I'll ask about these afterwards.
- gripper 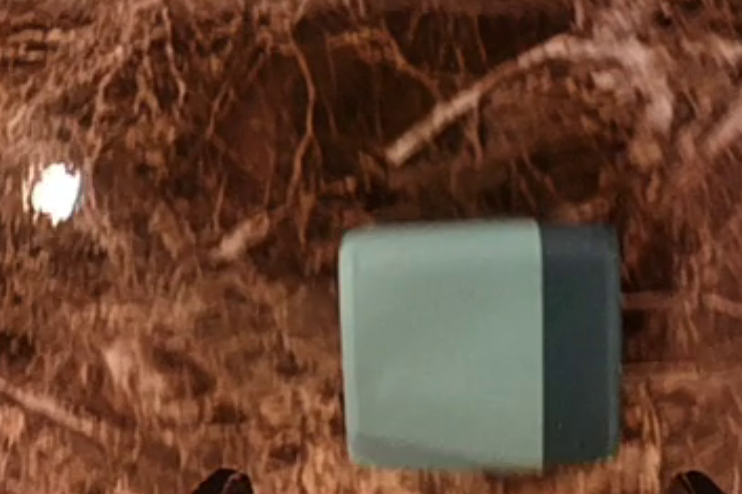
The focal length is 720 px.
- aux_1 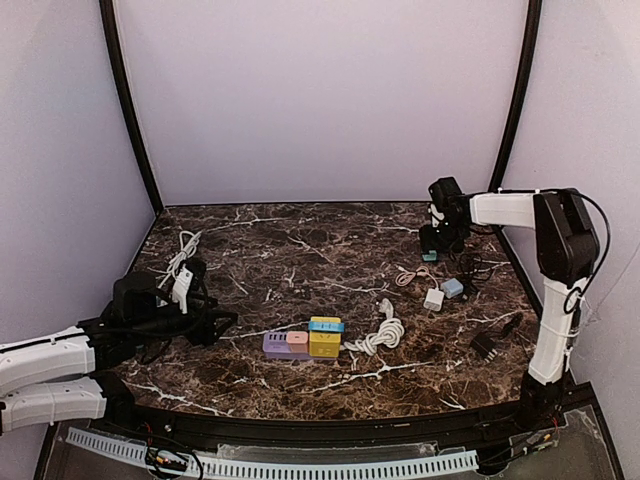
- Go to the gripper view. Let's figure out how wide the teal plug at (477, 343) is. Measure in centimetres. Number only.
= 4.5
